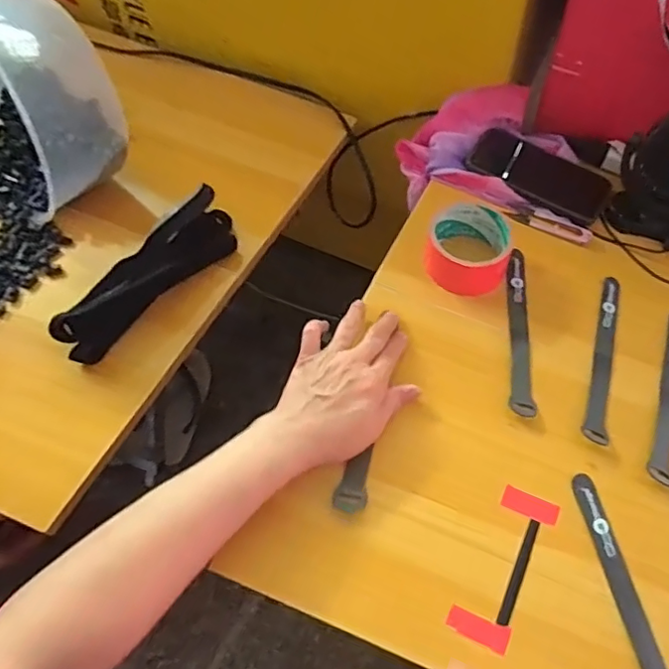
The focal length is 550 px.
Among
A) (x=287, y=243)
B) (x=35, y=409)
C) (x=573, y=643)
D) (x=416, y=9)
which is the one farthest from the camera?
(x=287, y=243)

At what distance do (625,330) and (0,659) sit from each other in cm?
53.8

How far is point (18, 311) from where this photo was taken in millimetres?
659

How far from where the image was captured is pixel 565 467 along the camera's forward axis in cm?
45.0

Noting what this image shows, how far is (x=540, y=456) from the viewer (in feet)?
1.50

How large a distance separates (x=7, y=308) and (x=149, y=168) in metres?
0.26

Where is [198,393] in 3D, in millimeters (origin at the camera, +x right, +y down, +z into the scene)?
(-250, 118, 1151)

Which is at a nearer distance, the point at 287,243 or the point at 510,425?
the point at 510,425

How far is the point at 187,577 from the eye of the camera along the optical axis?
40.6cm

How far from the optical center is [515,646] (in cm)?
39.1

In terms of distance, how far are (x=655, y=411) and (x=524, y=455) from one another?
13.7 centimetres

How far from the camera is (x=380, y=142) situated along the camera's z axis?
86.4cm

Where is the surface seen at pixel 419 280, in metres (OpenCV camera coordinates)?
(0.092, -0.055, 0.568)

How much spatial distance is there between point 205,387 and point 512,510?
32.14 inches

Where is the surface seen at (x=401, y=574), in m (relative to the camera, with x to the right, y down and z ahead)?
(0.057, 0.192, 0.435)

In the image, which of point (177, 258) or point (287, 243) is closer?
point (177, 258)

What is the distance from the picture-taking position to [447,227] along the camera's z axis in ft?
1.89

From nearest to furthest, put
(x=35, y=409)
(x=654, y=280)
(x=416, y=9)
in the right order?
(x=654, y=280)
(x=35, y=409)
(x=416, y=9)

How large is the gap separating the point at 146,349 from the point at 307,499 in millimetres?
277

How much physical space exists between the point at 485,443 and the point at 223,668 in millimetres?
692

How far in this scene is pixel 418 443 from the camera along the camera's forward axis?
0.48 m

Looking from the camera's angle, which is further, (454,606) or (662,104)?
(662,104)

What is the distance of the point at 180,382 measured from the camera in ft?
3.73
